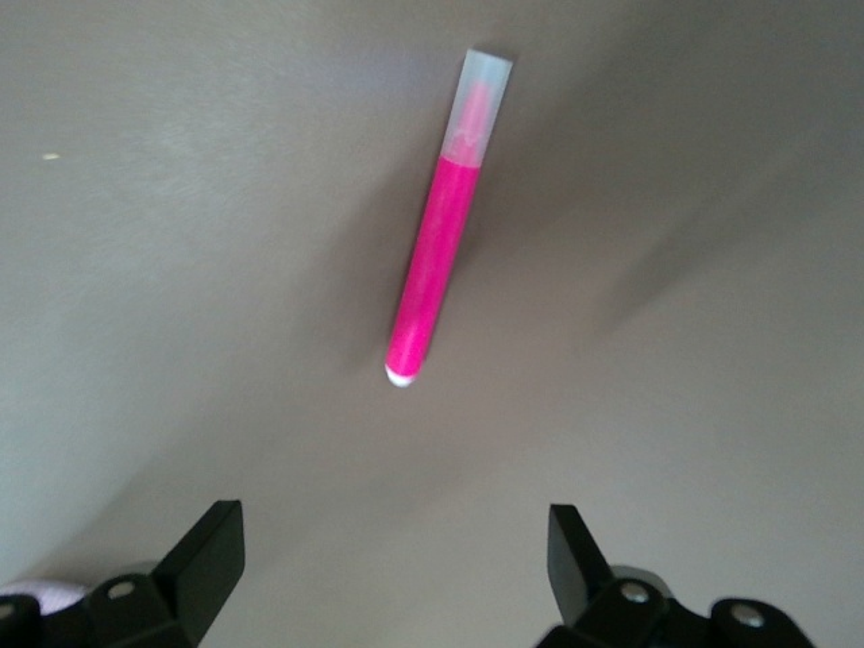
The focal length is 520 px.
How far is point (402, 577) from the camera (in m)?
0.31
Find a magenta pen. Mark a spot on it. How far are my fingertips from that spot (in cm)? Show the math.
Where the fingertips would meet: pixel (401, 516), depth ~ 16.4 cm
Magenta pen: pixel (435, 270), depth ~ 20.7 cm
Ahead = object depth - fingertip depth = 20.7 - 16.4 = 4.3 cm
Right of the fingertips ~ 1.1 cm
Down from the fingertips ~ -8.2 cm
Total distance = sqrt(ahead**2 + right**2 + down**2) = sqrt(4.3**2 + 1.1**2 + (-8.2)**2) = 9.3 cm
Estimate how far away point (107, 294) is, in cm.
21.4
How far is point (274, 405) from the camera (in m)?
0.24
